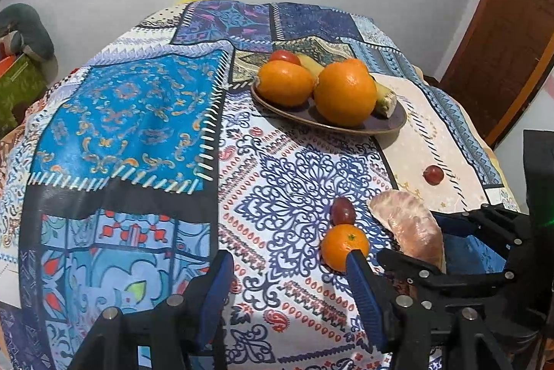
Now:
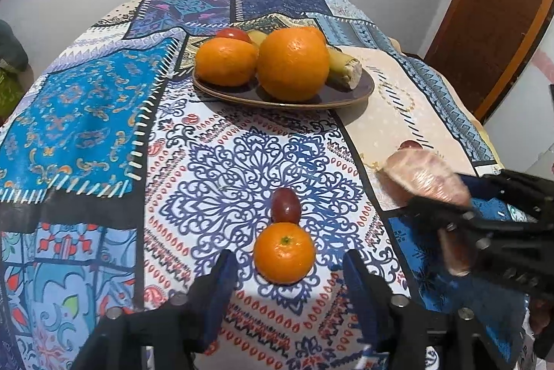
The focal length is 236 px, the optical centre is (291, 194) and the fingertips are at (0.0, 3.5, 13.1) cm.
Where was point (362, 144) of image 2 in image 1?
[396, 167]
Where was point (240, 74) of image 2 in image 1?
[299, 97]
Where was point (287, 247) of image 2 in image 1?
[353, 242]
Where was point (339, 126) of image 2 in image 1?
[378, 150]
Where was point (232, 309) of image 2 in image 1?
[301, 292]
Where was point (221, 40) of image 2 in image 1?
[280, 62]
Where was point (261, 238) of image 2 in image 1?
[329, 235]
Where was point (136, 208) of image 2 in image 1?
[209, 204]
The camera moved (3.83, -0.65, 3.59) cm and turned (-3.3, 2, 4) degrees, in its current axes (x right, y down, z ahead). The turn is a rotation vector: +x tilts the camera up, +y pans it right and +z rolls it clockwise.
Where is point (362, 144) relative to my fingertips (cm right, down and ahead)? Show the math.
Match in image 1: (396, 167)
Lens distortion: too large to triangulate
Depth: about 19.7 cm
Right of the camera: about 6.3 cm
Down from the camera: about -4.3 cm
From the fingertips = (right, down, depth) - fingertips = (6.3, -4.3, 19.7) - (0.0, 3.5, 13.1) = (6.3, -7.8, 6.6) cm
Would the fingertips close on that exact spot? no
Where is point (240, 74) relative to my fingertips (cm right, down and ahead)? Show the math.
Match in image 1: (299, 97)
Lens distortion: too large to triangulate
Depth: about 18.9 cm
Right of the camera: about -4.6 cm
Down from the camera: about -10.7 cm
From the fingertips = (right, down, depth) - fingertips = (-4.6, -10.7, 18.9) - (0.0, 3.5, 13.1) = (-4.6, -14.2, 5.8) cm
Would the fingertips close on that exact spot? no
